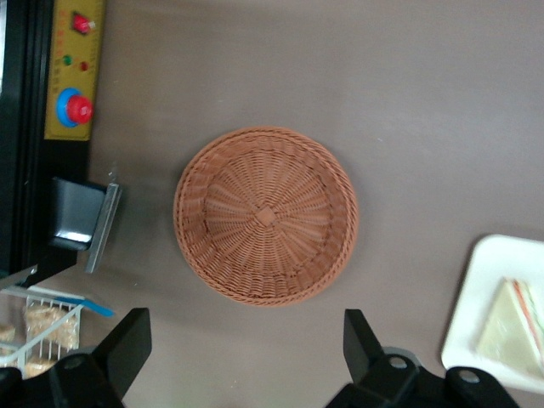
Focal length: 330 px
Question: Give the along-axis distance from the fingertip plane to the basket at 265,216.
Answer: approx. 399 millimeters

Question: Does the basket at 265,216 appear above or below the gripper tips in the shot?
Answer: above

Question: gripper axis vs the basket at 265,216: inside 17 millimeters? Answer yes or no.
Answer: no

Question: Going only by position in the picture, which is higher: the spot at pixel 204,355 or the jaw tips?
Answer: the jaw tips

